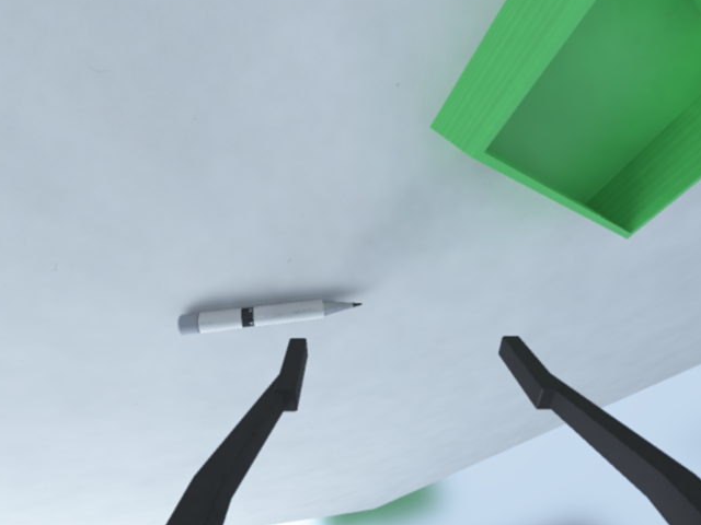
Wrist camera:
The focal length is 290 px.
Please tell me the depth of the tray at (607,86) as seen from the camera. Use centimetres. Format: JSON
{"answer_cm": 13.1}
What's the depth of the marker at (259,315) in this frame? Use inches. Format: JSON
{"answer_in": 6.5}
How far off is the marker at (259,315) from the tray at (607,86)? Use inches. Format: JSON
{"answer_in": 8.1}
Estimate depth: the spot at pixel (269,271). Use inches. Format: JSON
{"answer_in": 6.2}
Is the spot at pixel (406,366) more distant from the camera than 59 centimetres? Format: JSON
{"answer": false}
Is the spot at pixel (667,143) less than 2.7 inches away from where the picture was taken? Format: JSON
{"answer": false}
